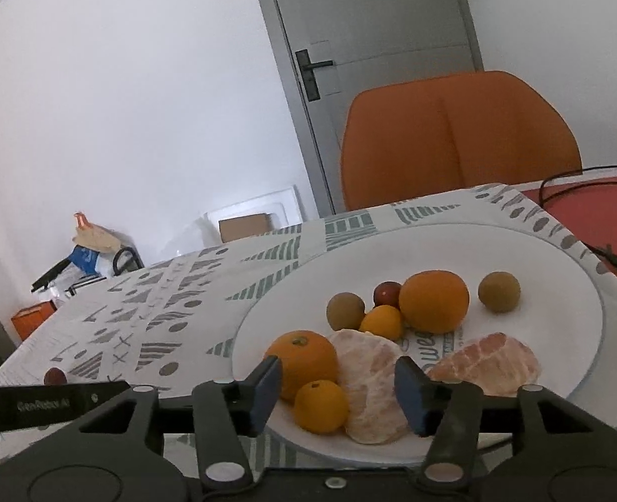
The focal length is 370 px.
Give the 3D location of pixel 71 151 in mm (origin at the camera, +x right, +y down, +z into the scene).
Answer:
(-1317, -565, 1713)

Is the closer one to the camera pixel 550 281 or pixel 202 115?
pixel 550 281

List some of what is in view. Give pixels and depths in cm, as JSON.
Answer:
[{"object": "small orange", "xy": [319, 404], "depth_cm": 15.7}, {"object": "white plate", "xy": [549, 265], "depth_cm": 19.6}]

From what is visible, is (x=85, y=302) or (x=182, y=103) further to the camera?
(x=182, y=103)

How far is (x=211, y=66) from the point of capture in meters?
1.530

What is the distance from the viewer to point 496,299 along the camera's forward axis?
206mm

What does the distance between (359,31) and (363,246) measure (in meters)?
1.493

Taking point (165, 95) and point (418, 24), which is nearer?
point (418, 24)

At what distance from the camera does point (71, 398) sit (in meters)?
0.138

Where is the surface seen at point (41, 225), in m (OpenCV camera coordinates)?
(-1.668, -0.185, 1.885)

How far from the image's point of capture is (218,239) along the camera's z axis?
5.843ft

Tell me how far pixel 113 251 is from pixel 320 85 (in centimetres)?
129.7

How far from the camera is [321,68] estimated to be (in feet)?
4.918

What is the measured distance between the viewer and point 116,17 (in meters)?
1.431

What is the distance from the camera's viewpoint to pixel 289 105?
1572 mm

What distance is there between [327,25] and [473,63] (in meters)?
0.677

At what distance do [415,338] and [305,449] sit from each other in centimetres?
11.6

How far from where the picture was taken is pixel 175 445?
0.624 feet
